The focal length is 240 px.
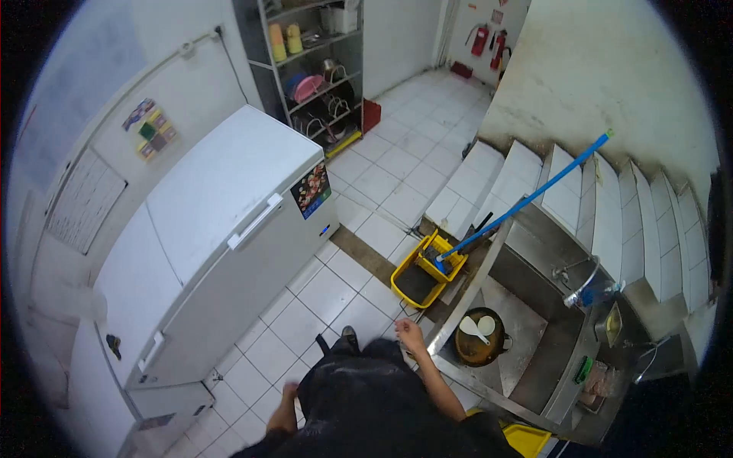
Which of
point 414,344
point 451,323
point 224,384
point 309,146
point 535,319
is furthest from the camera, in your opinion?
point 224,384

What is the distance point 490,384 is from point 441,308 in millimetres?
591

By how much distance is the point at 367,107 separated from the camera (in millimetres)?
1821

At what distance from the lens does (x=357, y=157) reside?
1.935 metres

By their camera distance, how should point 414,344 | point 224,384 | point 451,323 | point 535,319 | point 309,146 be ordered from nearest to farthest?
point 414,344 < point 451,323 < point 309,146 < point 535,319 < point 224,384

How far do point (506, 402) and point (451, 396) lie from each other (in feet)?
1.445

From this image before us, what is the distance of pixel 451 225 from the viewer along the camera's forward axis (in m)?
1.421

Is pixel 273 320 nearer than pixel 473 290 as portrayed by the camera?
No

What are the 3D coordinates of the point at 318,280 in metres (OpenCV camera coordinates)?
(-0.332, 0.356, 1.528)

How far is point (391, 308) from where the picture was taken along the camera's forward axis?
1.474 metres

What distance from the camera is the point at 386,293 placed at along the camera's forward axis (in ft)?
5.001

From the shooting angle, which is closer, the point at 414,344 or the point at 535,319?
the point at 414,344

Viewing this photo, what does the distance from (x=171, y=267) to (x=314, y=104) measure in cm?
132.7

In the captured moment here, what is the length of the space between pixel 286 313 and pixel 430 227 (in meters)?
1.103

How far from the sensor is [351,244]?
164.0cm

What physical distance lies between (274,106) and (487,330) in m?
1.680

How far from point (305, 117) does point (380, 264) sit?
3.769 feet

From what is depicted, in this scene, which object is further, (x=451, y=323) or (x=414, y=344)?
(x=451, y=323)

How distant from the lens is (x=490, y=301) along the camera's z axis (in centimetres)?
101.0

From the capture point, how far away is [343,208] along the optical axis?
68.53 inches

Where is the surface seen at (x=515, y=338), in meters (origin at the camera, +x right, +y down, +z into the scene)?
(0.750, 0.562, 0.923)

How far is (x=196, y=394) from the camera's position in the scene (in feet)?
3.635

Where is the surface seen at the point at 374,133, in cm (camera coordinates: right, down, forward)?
(6.5, -84.3, 200.4)
